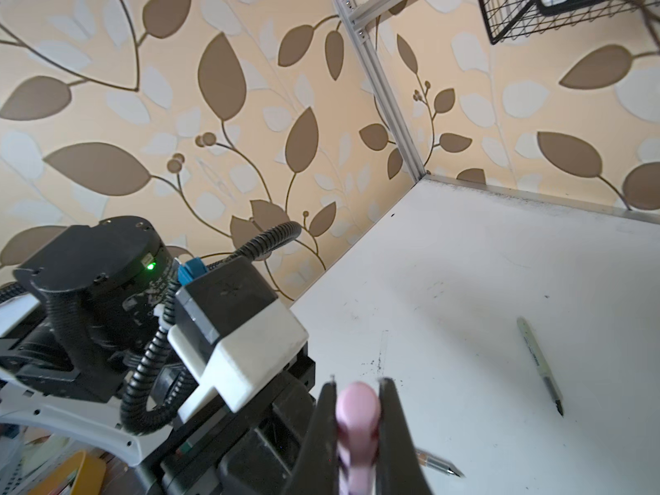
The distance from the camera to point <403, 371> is 18 in.
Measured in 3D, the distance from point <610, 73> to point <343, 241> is 26 in.
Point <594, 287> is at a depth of 14 in.
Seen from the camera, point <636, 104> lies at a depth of 13 in.
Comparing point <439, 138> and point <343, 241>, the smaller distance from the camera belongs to point <439, 138>.
